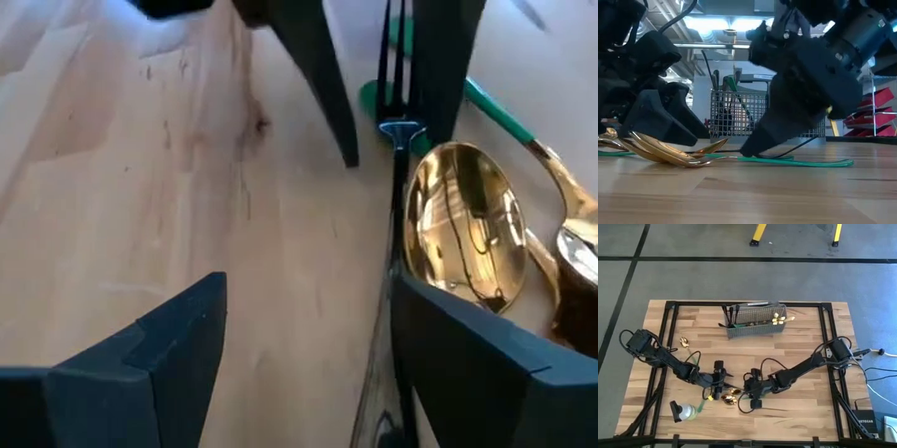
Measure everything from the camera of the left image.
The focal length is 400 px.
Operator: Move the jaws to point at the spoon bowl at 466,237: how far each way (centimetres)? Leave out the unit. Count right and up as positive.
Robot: [4.5, 1.4]
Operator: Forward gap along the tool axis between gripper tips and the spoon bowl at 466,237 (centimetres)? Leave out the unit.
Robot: 1.0
